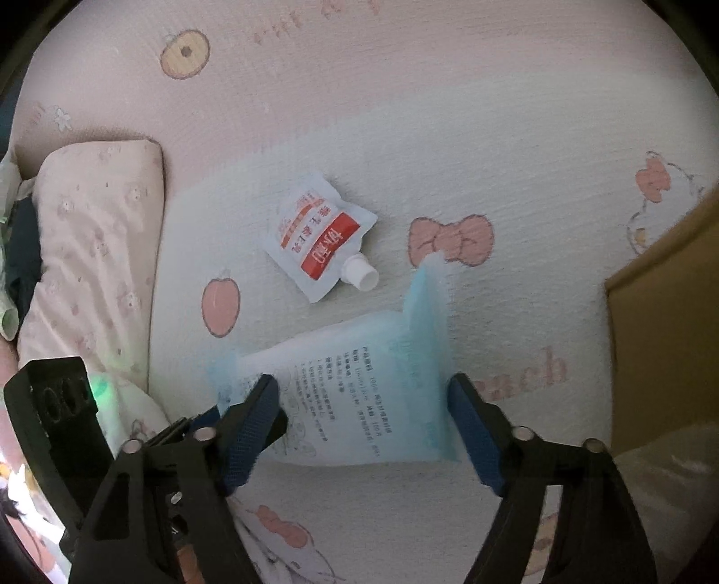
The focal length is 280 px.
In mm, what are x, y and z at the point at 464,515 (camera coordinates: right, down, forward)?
(56, 116, 110)

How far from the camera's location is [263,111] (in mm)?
220

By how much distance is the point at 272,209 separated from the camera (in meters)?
0.20

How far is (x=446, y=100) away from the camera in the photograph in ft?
0.51

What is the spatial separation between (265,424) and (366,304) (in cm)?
8.8

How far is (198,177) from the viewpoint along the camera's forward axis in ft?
0.83

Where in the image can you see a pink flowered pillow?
(90, 252)

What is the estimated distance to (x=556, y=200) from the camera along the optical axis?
11.9 cm

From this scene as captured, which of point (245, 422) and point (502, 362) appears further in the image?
point (502, 362)

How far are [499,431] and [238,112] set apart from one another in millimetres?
342

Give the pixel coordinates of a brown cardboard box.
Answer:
(670, 324)

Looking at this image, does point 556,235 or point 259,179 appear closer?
point 556,235

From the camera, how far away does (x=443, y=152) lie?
0.15 m

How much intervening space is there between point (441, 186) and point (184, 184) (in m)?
0.30

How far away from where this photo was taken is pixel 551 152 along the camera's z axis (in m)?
0.12

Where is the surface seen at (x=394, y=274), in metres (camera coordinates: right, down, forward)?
(0.019, -0.016, 0.153)

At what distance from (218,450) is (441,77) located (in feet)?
0.87

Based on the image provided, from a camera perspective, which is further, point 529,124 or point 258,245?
point 258,245

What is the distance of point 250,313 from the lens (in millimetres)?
195
